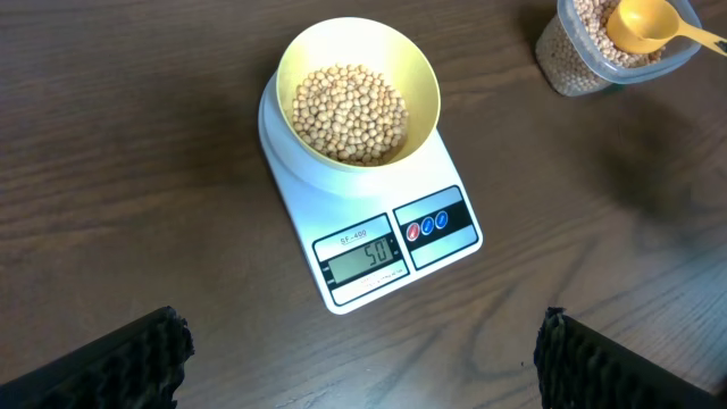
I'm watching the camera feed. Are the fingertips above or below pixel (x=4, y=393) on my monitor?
Above.
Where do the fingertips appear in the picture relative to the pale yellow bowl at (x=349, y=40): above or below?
Below.
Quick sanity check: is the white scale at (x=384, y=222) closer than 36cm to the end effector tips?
Yes.
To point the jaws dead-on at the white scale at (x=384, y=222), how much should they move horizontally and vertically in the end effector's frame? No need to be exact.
Right: 1in, down: 3in.
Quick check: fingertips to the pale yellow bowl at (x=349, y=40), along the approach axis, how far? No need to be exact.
10in.
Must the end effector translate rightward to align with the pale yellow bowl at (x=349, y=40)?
No.
